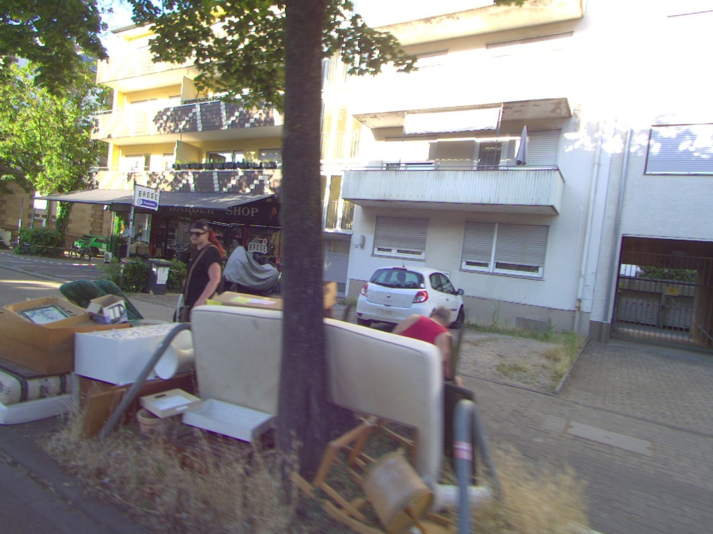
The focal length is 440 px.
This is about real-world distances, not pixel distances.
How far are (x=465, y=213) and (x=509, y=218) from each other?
1368mm

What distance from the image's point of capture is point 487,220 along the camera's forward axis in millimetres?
13667

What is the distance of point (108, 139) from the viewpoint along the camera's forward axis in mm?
22016

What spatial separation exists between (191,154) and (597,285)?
1727 cm

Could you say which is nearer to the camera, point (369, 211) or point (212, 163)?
point (369, 211)

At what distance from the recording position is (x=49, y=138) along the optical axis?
71.4 ft

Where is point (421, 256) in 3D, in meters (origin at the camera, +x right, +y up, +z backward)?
(2.19, 0.35, -14.83)

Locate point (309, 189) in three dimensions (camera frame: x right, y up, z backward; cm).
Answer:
(-31, 49, -288)

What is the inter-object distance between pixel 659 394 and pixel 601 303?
569 centimetres

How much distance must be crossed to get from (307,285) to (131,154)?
2437 centimetres

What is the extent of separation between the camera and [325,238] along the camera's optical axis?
2.92 metres

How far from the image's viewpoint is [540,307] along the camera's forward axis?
41.8 feet

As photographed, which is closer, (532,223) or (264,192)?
(532,223)

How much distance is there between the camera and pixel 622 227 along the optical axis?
11.8m

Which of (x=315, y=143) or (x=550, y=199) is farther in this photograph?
(x=550, y=199)

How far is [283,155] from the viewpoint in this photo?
294 centimetres

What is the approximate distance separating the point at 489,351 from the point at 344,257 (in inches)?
329

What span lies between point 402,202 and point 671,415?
30.6 feet

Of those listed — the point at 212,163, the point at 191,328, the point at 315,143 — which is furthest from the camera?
the point at 212,163

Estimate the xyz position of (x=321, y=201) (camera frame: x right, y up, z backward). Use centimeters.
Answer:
(-23, 41, -293)

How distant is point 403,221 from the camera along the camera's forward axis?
15.2 meters

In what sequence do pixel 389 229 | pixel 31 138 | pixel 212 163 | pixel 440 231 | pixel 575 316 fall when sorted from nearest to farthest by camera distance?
pixel 575 316, pixel 440 231, pixel 389 229, pixel 212 163, pixel 31 138

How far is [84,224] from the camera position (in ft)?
112
